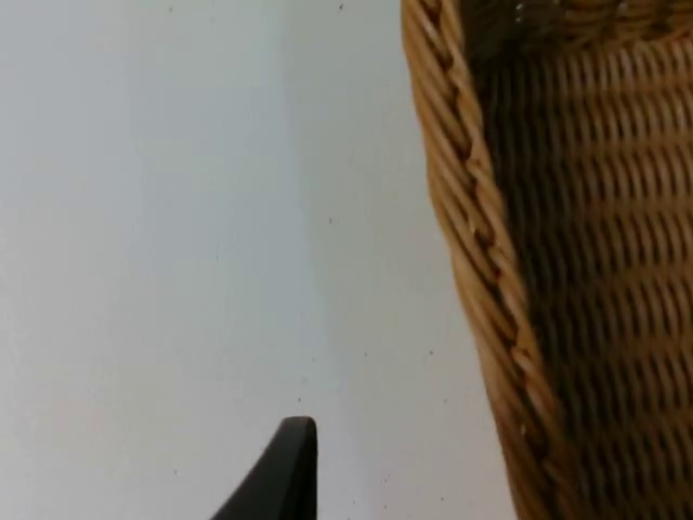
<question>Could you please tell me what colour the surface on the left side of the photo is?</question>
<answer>The surface is white or pale grey, with small dark specks.</answer>
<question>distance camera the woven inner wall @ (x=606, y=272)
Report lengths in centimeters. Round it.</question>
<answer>24</answer>
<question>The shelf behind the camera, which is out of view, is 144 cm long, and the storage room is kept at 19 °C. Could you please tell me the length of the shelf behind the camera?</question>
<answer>The shelf behind the camera is 144 cm long.</answer>
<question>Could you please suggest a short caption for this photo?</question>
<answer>Wicker basket on a speckled white surface</answer>
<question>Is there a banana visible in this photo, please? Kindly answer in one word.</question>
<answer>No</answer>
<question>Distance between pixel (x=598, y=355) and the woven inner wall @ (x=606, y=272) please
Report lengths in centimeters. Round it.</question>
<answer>3</answer>
